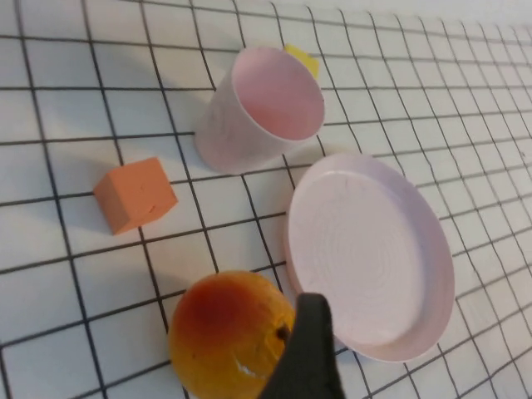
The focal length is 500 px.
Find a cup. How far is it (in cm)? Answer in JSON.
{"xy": [267, 107], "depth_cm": 40.8}
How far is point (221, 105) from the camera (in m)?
0.345
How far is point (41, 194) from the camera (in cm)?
32.7
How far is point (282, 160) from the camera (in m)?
0.444
